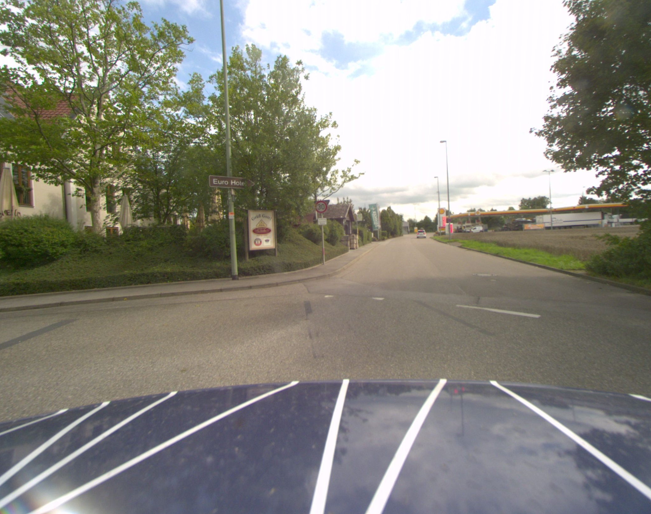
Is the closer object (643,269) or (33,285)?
(643,269)

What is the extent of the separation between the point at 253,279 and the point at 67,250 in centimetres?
540

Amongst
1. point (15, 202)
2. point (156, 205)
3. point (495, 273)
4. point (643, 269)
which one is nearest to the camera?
point (643, 269)

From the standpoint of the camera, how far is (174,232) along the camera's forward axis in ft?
33.9

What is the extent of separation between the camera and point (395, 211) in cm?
6543

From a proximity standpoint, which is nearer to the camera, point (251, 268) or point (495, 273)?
point (251, 268)

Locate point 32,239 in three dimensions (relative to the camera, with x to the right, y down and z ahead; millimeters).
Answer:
(-7798, -494, 8321)

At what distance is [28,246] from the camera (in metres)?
8.25

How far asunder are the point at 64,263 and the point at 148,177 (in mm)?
9108

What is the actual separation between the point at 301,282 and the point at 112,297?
5.13 meters

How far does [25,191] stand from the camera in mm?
17529

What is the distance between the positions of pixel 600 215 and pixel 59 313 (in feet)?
298

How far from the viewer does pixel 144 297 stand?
27.0 feet

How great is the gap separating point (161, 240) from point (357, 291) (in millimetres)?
6768

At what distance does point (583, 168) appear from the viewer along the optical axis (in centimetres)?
858

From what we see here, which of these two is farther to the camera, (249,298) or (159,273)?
(159,273)

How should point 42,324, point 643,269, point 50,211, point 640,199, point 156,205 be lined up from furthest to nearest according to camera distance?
point 156,205 → point 50,211 → point 640,199 → point 643,269 → point 42,324

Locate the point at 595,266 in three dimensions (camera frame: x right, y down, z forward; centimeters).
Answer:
(830, 28, 820)

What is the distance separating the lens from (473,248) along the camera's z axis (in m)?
22.3

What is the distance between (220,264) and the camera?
9.94 metres

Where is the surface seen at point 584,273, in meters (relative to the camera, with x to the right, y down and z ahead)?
(9.02, 0.57, 9.35)

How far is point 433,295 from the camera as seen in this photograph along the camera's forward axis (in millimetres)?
7761

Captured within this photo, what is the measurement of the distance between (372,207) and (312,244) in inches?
1446
